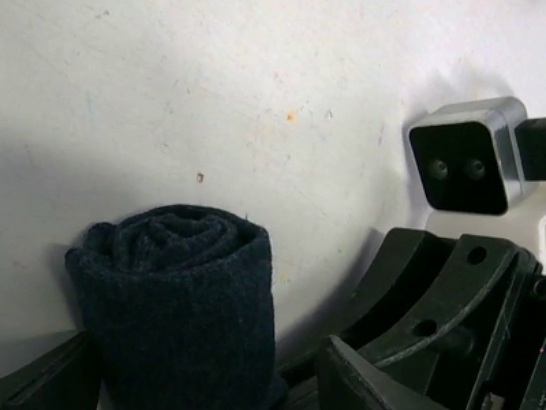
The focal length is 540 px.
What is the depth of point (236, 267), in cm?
13.2
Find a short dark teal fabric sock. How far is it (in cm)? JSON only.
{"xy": [171, 280], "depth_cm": 12.5}
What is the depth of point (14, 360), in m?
0.138
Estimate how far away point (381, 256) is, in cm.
21.9
